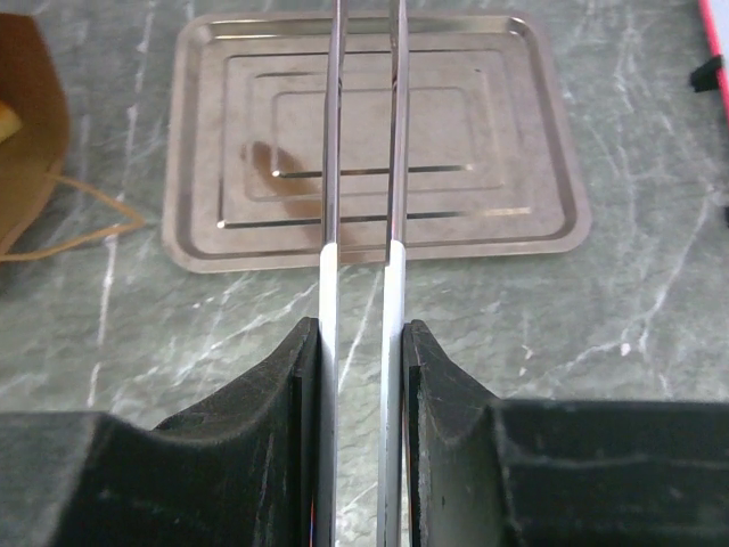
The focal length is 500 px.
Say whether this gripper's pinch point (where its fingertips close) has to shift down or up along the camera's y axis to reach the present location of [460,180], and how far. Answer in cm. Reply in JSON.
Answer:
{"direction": "up", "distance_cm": 9.8}

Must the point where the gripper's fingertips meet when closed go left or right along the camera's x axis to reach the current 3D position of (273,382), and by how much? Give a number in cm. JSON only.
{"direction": "left", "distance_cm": 1.8}

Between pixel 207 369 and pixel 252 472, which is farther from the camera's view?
pixel 207 369

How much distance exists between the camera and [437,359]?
4.26 inches

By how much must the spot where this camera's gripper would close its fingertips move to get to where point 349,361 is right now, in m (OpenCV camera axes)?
(-0.012, 0.048, 0.222)

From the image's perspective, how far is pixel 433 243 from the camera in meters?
0.404

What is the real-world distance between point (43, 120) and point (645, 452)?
0.465 m

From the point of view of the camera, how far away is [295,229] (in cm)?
40.6

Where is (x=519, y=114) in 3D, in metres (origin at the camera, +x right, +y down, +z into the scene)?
(0.143, -0.146, 0.447)

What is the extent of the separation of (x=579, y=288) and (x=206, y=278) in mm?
298

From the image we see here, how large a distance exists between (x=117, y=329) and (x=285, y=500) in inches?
13.25

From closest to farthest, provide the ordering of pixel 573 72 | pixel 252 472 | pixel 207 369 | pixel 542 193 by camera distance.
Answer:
pixel 252 472, pixel 207 369, pixel 542 193, pixel 573 72

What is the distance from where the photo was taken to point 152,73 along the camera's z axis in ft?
1.492

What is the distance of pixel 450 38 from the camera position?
0.475m

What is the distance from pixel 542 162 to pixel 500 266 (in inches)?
4.27

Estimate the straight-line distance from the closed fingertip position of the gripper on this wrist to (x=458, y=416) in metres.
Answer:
0.076

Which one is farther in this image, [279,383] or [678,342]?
[678,342]

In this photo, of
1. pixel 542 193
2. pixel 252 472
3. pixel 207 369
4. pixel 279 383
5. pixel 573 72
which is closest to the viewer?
pixel 252 472

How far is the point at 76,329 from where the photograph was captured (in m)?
0.377

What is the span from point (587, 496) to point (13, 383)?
0.431 m

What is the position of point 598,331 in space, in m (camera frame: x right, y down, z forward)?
(0.185, 0.046, 0.383)

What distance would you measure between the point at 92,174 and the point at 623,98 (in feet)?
1.584

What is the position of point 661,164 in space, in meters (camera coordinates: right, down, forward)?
(0.270, -0.099, 0.435)

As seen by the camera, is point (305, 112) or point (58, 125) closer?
point (58, 125)

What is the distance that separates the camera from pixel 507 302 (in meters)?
0.389

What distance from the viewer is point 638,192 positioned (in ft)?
1.393

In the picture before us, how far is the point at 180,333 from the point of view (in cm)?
37.7
